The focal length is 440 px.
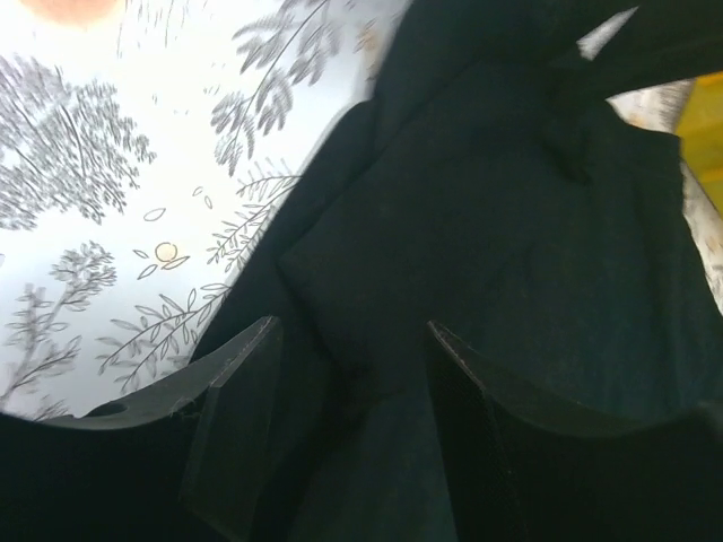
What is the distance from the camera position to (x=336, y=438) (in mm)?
187

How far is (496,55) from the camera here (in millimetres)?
214

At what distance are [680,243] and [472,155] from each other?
194 mm

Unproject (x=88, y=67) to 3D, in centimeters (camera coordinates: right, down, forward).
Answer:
(-9.0, -7.1, 15.0)

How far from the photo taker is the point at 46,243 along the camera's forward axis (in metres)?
0.144

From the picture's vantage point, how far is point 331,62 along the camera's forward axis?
19.3 cm

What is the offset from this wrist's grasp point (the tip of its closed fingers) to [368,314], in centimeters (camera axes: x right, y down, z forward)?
(0.8, -0.1, 4.4)

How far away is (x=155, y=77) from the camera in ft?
0.524

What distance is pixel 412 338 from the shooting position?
20.4 cm

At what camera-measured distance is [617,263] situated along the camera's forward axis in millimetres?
286

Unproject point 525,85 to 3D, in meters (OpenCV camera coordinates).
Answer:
(0.086, -0.094, 0.217)

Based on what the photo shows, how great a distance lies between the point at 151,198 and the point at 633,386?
312 millimetres

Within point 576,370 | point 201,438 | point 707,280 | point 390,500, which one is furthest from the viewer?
point 707,280

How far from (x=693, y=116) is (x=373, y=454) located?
1.069 feet

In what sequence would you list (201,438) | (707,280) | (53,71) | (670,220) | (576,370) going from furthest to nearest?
(707,280)
(670,220)
(576,370)
(53,71)
(201,438)

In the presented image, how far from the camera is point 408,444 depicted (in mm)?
207

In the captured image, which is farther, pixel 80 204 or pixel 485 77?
pixel 485 77

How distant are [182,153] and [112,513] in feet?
0.450

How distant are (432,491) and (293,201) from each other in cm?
15.3

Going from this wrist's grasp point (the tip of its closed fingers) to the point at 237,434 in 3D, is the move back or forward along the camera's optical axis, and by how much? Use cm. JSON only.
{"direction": "back", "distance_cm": 5.1}

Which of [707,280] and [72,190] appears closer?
[72,190]

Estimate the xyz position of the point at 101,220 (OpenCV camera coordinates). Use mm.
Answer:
(-87, -19, 152)

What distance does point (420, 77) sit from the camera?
0.203 m

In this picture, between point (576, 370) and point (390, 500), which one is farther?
point (576, 370)

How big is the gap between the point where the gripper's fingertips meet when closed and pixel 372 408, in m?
0.062

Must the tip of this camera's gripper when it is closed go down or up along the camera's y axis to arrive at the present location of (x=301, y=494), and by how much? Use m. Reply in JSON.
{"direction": "down", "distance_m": 0.072}

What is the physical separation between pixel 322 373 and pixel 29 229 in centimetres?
11.6
